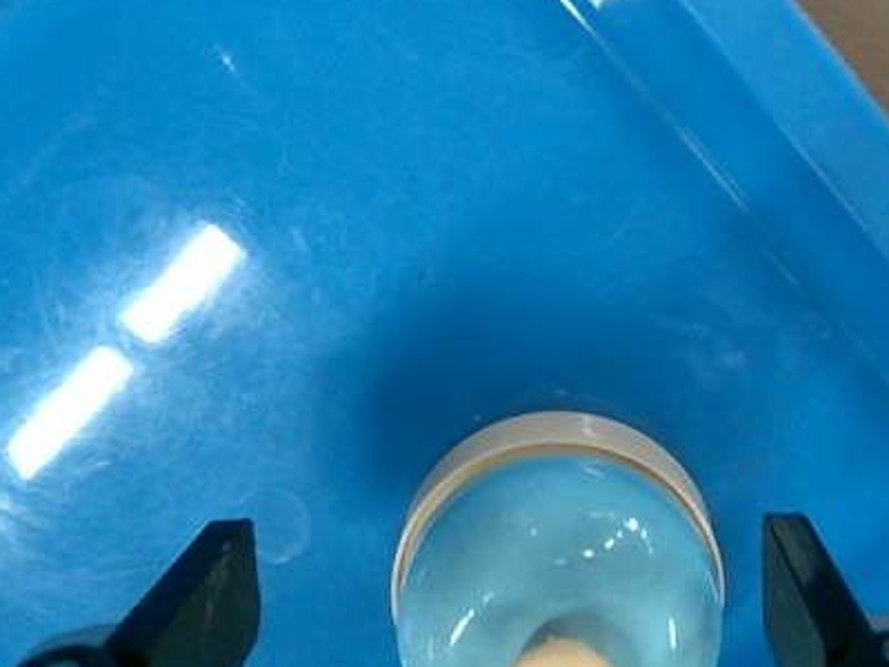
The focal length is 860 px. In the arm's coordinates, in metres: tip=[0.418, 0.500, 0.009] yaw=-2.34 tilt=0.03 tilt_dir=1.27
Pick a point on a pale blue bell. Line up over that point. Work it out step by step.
Pale blue bell: pixel (554, 570)
Spot straight below the gripper: (508, 532)
Gap right in the picture ≈ 0.010 m
Gap up in the picture ≈ 0.003 m
Picture right, in the arm's axes = (cos(yaw), sin(yaw)) = (cos(-2.34), sin(-2.34)) = (-0.696, -0.718)
Picture up, in the arm's axes = (-sin(yaw), cos(yaw)) = (0.718, -0.696)
Move = gap right × picture right + gap up × picture up = 0.010 × (-0.696, -0.718) + 0.003 × (0.718, -0.696) = (-0.005, -0.009) m
Target = tip + move = (0.418, 0.500) + (-0.005, -0.009) = (0.413, 0.491) m
Distance to move = √((-0.005)² + (-0.009)²) = 0.010 m
Lined up before the move (within 0.02 m)? 0.010 < 0.02, so yes
